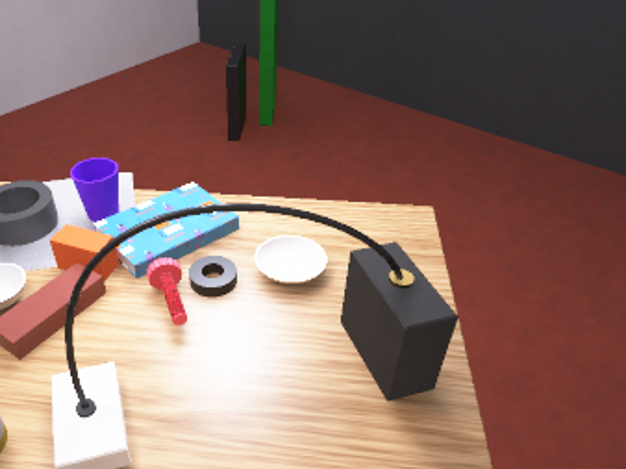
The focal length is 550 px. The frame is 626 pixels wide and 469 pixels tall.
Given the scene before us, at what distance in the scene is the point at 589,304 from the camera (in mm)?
2062

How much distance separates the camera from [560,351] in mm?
1879

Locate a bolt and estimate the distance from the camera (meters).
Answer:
(167, 280), 0.723 meters

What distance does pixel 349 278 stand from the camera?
677mm

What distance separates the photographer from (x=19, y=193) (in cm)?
85.6

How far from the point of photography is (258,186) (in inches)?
99.90

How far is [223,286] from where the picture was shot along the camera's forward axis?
2.445 feet

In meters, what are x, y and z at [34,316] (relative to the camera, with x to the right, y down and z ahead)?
(-0.353, 0.103, 0.654)

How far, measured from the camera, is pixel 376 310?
24.43 inches

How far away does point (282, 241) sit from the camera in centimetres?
83.1

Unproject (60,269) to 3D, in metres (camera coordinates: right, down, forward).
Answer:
(-0.374, 0.052, 0.771)
